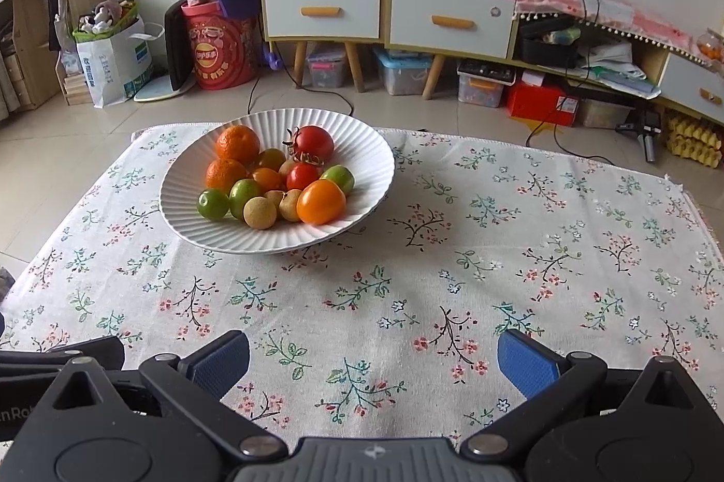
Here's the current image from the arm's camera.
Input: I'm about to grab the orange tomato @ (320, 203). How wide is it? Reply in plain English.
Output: Somewhere near 36 millimetres.
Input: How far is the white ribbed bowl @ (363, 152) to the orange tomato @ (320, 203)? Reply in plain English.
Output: approx 96 millimetres
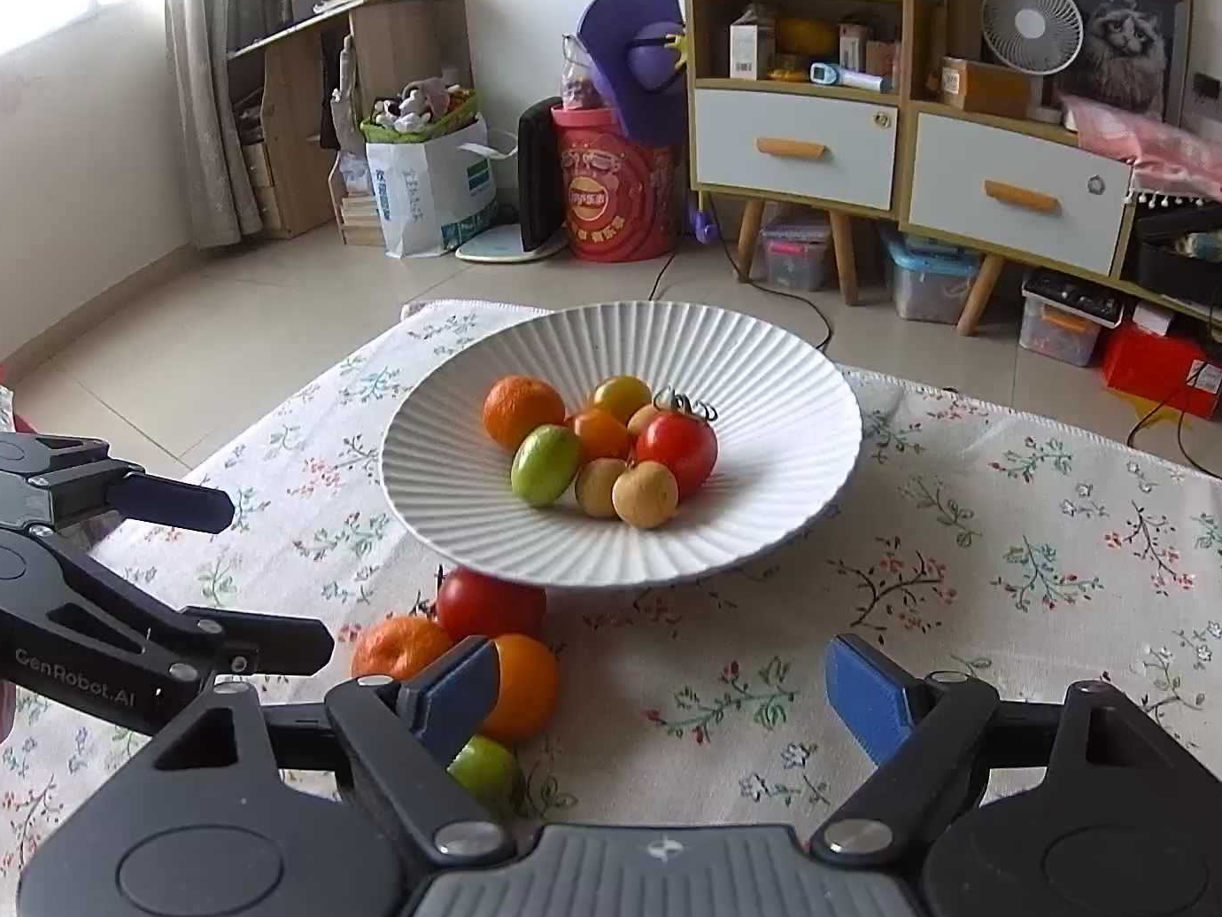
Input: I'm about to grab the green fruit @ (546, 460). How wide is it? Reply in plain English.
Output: Somewhere near 26 millimetres.
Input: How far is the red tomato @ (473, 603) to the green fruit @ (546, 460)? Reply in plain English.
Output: approx 69 millimetres
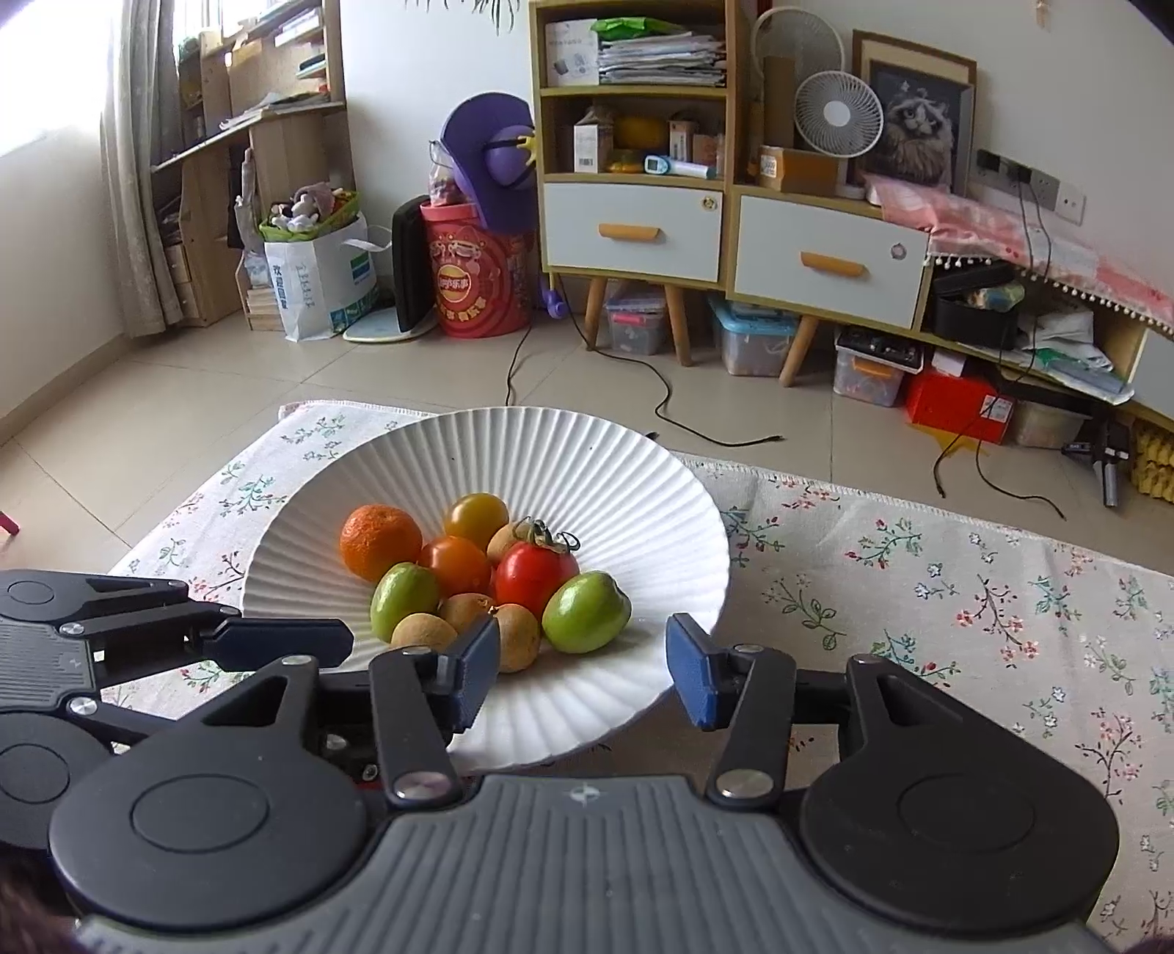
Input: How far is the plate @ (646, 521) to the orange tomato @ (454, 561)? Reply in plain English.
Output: approx 86 millimetres
